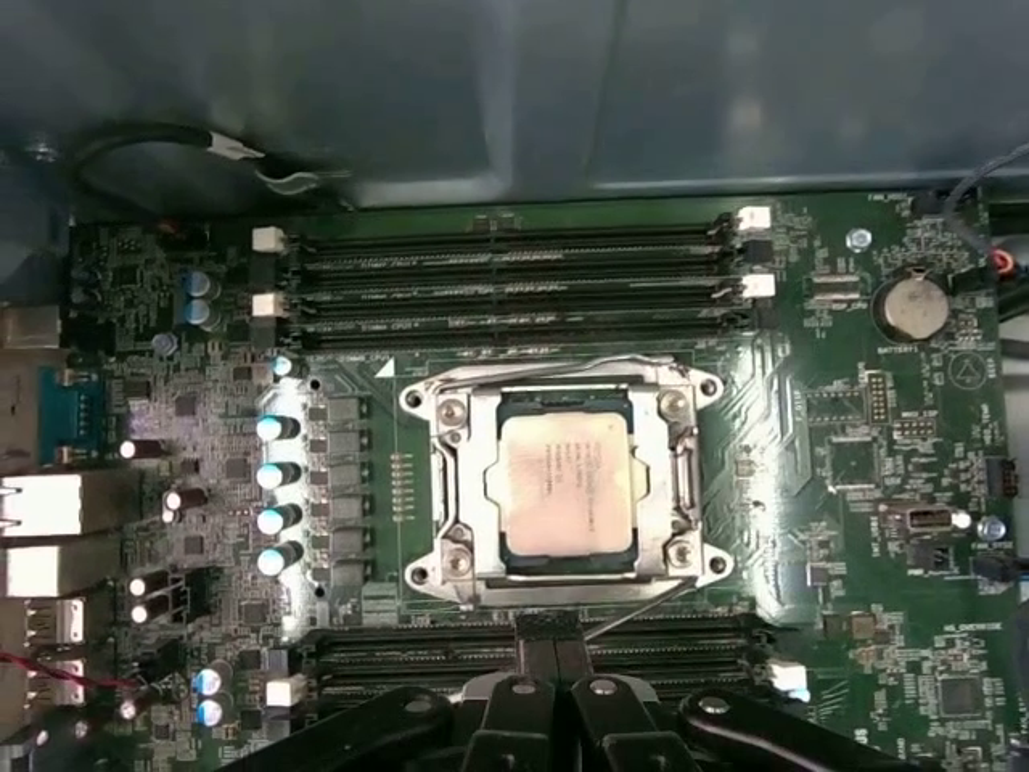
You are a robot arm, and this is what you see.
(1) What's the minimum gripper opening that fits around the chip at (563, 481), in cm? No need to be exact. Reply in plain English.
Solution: Close to 4 cm.
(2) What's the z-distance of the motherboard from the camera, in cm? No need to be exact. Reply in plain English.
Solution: Estimated at 20 cm.
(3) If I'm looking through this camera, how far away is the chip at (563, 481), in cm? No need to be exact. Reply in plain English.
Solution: It's roughly 20 cm from the lens.
